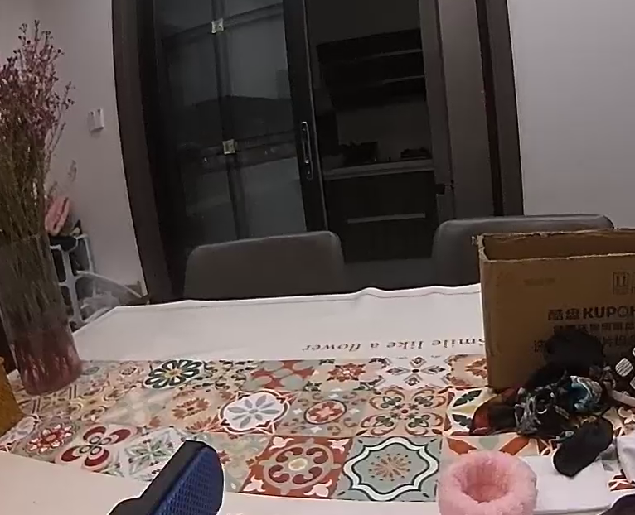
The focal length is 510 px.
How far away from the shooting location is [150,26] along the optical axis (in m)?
2.00

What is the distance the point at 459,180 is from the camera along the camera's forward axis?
6.108 ft

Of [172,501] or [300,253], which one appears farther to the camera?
[300,253]

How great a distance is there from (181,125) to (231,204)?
16.25 inches

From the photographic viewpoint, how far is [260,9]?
1836 millimetres

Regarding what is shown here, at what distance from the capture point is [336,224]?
391.3 cm

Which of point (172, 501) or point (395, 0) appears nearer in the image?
point (172, 501)

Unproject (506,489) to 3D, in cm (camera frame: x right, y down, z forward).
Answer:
(13.4, 17.2, 32.8)

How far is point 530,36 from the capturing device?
1.45 meters

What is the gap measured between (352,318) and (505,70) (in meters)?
1.11

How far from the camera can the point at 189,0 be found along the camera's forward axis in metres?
1.93

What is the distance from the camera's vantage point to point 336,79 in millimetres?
3883

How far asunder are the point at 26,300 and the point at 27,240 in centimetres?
9.2

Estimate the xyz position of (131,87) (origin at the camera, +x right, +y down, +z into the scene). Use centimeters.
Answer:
(-82.9, -72.9, 202.2)

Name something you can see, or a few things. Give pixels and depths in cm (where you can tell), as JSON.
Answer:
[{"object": "fluffy pink band", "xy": [487, 504]}, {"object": "open cardboard box", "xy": [585, 300], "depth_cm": 47.1}, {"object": "patterned runner", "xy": [289, 424], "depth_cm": 54.7}]

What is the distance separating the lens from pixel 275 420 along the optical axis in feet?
1.85

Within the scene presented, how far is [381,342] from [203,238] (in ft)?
5.16

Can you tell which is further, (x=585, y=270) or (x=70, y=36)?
(x=70, y=36)
